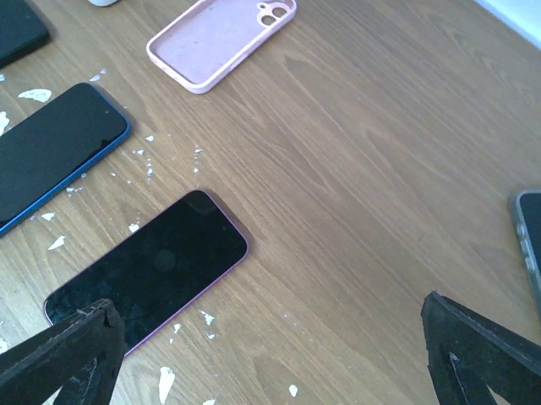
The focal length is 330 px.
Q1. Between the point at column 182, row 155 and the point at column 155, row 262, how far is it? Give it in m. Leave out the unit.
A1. 0.095

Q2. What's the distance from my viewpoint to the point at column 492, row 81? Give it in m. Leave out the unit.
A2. 0.341

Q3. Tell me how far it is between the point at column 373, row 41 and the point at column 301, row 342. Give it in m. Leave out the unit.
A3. 0.304

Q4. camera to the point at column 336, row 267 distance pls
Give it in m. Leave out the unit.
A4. 0.268

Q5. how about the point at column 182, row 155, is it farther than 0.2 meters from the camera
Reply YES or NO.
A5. YES

